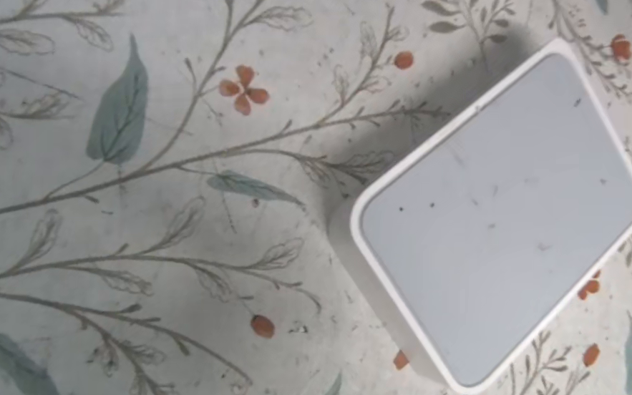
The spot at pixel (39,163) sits 139 millimetres from the camera.
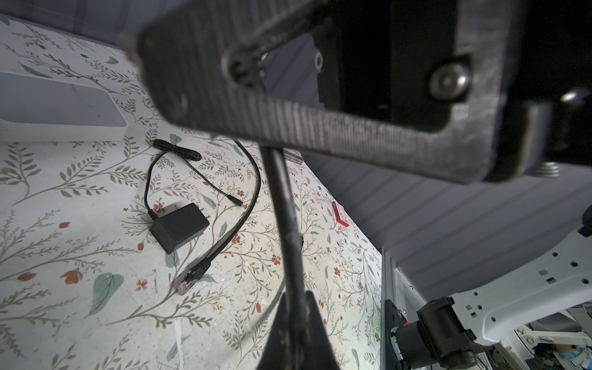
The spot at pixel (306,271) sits 372 millimetres from the camera.
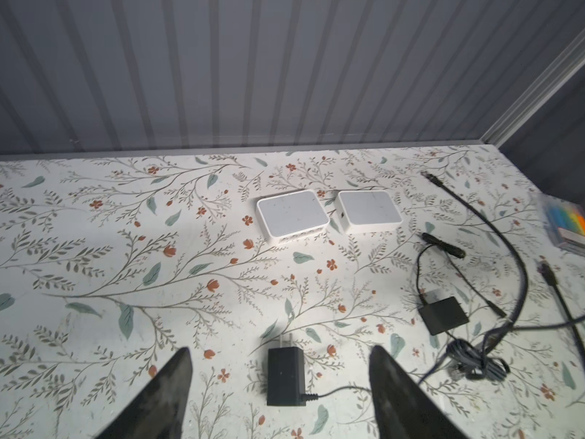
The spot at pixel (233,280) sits 323 millimetres from the camera.
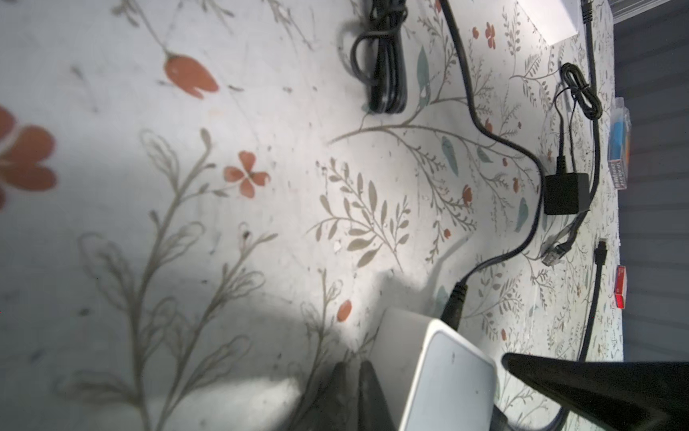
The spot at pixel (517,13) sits 218 millimetres from the camera.
